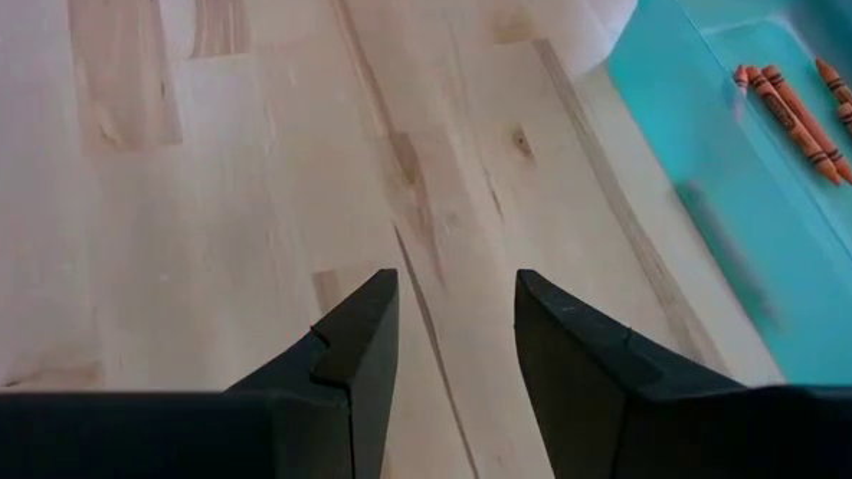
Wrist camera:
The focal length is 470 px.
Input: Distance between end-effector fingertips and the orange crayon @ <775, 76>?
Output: The fingertips are 31.9 centimetres from the orange crayon @ <775, 76>.
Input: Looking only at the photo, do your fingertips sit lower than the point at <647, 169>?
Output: Yes.
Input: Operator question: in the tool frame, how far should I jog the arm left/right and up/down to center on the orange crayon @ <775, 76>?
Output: The sideways and vertical offset from the gripper's axis to the orange crayon @ <775, 76> is 22.4 centimetres right and 3.5 centimetres up.
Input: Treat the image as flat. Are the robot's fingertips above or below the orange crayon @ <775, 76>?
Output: The robot's fingertips appear below the orange crayon @ <775, 76> in the image.
